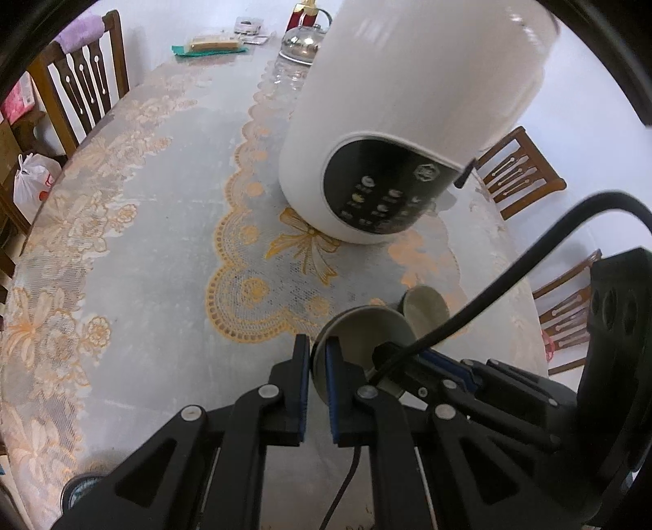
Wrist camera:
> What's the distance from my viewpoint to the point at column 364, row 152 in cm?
14.5 cm
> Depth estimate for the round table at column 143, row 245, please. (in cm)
18.3 cm
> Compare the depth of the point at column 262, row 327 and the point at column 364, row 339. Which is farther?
the point at column 262, row 327
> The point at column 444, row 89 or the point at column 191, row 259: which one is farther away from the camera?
the point at column 191, row 259
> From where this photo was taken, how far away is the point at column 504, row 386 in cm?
9.9 cm
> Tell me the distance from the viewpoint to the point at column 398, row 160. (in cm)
14.3 cm
